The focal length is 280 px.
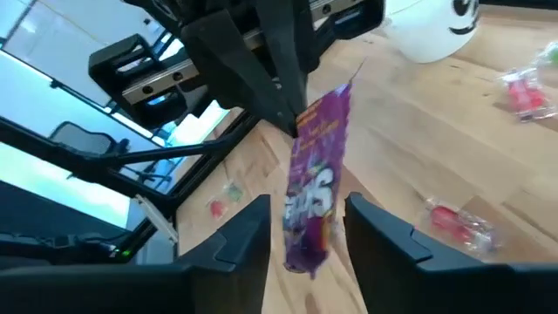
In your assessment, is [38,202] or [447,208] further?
[38,202]

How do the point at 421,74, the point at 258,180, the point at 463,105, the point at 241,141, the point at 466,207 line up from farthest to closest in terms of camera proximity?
the point at 241,141 > the point at 258,180 > the point at 421,74 > the point at 463,105 > the point at 466,207

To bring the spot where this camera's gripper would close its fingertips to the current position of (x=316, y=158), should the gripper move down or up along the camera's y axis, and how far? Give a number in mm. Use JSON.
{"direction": "up", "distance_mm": 18}

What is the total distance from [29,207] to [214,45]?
10.308 ft

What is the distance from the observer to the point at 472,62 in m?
0.387

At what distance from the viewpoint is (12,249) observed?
72.9 centimetres

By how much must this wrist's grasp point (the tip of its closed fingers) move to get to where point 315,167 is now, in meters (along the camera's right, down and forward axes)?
(0.001, -0.015, -0.006)

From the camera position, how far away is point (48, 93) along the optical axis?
272.3 centimetres

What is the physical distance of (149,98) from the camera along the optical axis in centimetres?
18.2

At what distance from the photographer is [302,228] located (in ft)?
0.323

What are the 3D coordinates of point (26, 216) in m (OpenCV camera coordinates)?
(-2.154, 0.498, 2.338)

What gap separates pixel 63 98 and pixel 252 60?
11.377 ft

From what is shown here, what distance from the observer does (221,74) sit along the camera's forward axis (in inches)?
6.31

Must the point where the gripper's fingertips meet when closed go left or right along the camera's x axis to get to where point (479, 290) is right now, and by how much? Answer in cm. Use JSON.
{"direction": "right", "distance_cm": 1.8}

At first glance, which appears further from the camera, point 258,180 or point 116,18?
point 116,18

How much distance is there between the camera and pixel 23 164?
100.66 inches

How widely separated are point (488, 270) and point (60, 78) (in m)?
3.568

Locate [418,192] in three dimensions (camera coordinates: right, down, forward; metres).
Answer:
(0.164, 0.043, 0.344)

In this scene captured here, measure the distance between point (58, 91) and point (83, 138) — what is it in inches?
19.53

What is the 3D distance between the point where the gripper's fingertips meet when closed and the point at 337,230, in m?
0.302

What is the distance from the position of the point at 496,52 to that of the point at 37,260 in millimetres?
1092

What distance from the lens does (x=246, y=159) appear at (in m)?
0.648

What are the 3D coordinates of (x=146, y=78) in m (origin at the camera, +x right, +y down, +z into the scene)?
(-0.084, -0.048, 0.173)

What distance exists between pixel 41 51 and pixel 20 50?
14.9cm

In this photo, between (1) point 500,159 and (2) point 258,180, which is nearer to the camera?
(1) point 500,159

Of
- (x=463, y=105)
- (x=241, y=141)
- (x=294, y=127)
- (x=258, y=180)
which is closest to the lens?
(x=294, y=127)

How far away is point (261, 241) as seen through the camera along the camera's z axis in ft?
0.258
